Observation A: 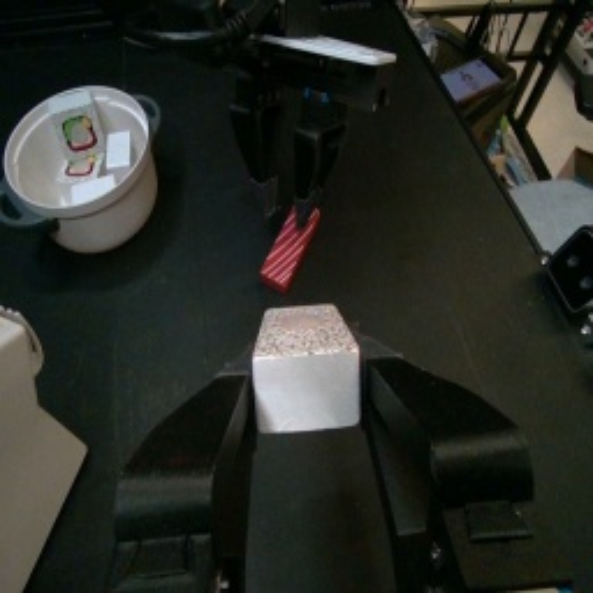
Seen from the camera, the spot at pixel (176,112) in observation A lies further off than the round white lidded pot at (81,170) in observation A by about 7 centimeters.
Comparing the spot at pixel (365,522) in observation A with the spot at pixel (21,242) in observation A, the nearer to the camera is the spot at pixel (365,522) in observation A.
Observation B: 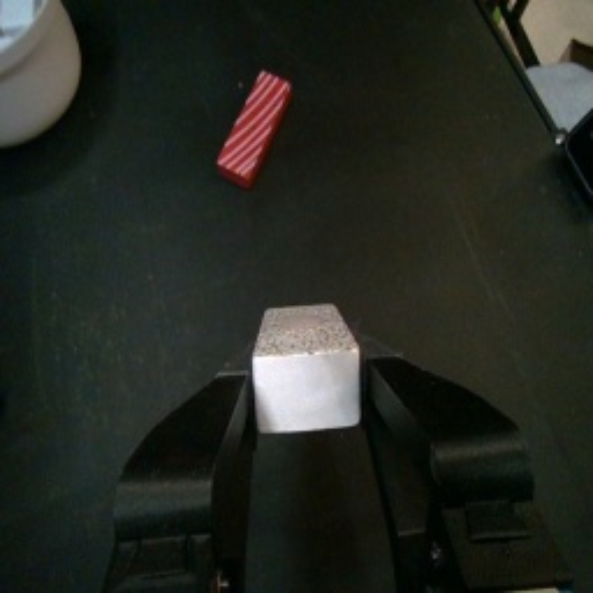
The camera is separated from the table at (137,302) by 24 centimeters.
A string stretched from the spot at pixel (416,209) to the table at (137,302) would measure 20 centimeters.
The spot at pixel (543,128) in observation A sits 135 centimeters from the camera.
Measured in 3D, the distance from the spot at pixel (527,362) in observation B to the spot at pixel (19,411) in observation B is 32 centimeters.
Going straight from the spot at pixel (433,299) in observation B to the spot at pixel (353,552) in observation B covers 13 centimeters.
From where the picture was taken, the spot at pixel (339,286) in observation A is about 33 centimeters away.
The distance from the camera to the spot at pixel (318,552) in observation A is 25 centimeters.
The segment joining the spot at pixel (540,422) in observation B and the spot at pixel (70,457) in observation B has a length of 29 centimeters.
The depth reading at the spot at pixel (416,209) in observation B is 27 centimeters.
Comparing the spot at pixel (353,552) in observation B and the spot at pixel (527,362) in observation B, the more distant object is the spot at pixel (527,362) in observation B.
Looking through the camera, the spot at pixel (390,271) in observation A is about 34 centimeters away.
